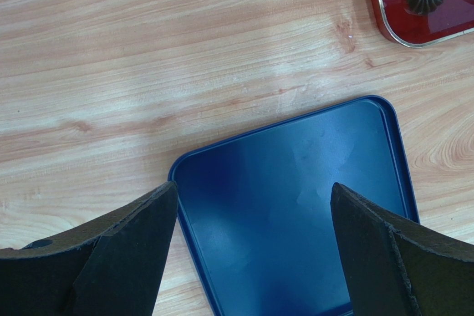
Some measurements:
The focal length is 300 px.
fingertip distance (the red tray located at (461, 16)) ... 9.3 inches
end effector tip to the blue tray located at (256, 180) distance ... 3.4 inches
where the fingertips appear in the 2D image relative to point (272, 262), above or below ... above
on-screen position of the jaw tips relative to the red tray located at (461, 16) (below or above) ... below
